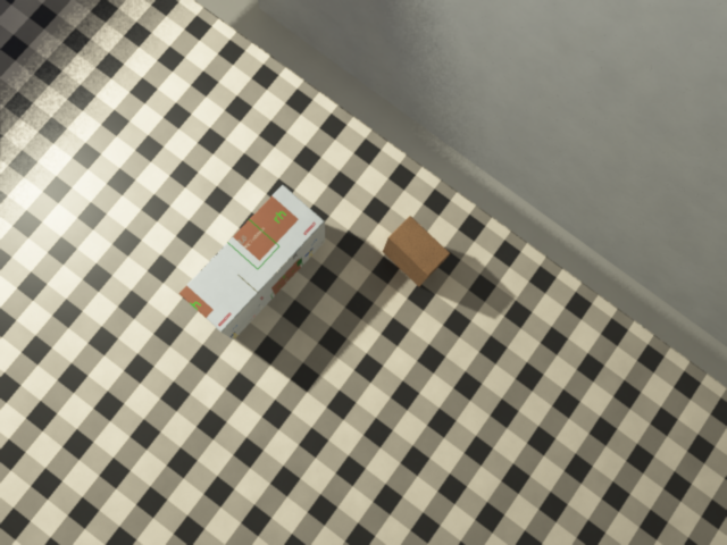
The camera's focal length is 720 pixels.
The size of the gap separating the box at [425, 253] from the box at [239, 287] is 5.7 cm.
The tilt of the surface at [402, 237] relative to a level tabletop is 0 degrees.
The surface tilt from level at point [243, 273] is 0 degrees.
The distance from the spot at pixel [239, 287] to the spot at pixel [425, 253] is 16.6 cm.
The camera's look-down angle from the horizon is 80 degrees.
